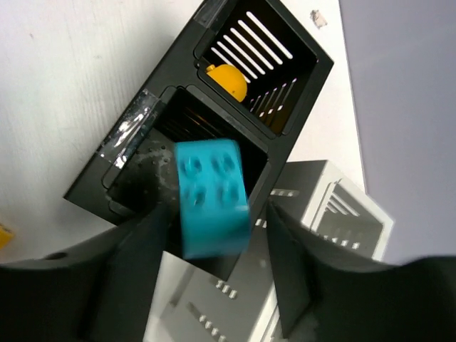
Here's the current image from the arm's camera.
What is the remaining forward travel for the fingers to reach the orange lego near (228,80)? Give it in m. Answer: 0.149 m
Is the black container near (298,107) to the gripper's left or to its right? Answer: right
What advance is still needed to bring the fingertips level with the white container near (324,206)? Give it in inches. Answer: 1.4 in
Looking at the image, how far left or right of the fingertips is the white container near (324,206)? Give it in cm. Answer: 8.0 cm right
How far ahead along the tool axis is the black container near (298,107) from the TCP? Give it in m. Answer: 0.086 m
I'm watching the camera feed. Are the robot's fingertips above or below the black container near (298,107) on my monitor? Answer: below
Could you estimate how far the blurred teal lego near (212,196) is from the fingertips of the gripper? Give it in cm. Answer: 1.7 cm
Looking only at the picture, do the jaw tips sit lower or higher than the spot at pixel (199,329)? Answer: higher
